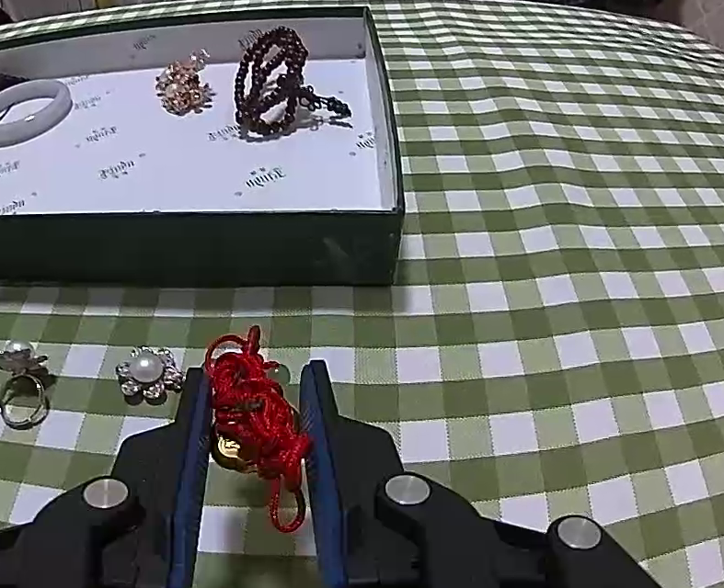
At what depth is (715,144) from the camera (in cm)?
29.6

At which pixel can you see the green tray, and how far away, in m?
[103,254], 0.192 m

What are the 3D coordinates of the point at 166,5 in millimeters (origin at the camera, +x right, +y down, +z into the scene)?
(-189, -292, 492)

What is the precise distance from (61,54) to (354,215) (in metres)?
0.29

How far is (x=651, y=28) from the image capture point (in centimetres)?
47.3

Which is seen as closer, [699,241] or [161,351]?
[161,351]

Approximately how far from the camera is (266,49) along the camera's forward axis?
304 millimetres

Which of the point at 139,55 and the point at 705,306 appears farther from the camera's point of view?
the point at 139,55

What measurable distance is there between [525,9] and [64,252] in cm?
47.4

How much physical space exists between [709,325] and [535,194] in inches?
3.97

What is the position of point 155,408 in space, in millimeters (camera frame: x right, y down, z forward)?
(-65, 38, 170)

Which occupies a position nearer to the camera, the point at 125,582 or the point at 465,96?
the point at 125,582

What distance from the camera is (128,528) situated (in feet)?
0.22

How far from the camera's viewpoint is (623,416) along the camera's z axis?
172 millimetres

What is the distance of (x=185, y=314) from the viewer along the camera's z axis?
0.649 feet

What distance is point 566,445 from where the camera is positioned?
166mm

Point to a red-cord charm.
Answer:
[255,420]

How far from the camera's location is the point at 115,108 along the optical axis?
0.30 metres

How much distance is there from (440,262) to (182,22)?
241 mm
